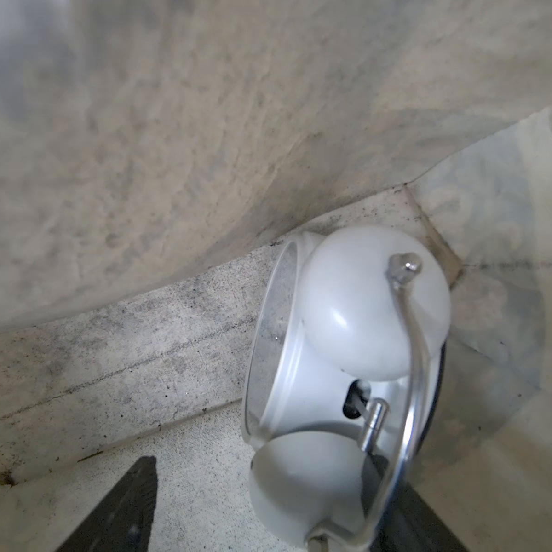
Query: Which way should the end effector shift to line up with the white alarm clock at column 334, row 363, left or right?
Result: From what I can see, right.
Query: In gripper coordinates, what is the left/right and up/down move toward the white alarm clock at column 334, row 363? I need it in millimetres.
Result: It's 21 millimetres to the right and 28 millimetres up.
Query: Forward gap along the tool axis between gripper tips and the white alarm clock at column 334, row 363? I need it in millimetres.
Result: Approximately 12 millimetres.
